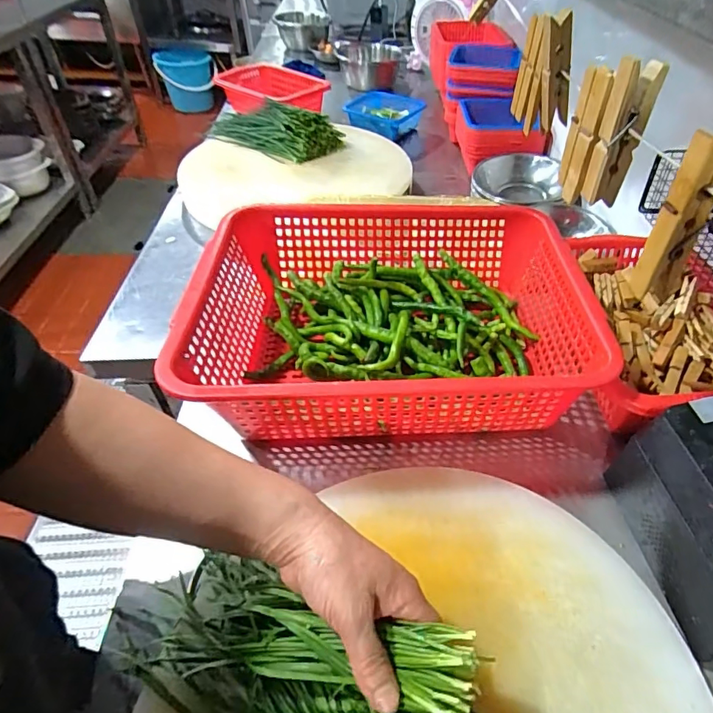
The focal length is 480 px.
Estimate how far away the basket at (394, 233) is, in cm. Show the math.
Endpoints: (154, 366), (623, 366)
Actual size ≈ 50.5 cm
Apparent size = 623 - 154 = 469 px
Distance from the camera = focal length * actual size / apparent size = 480 * 50.5 / 469 = 51.7 cm
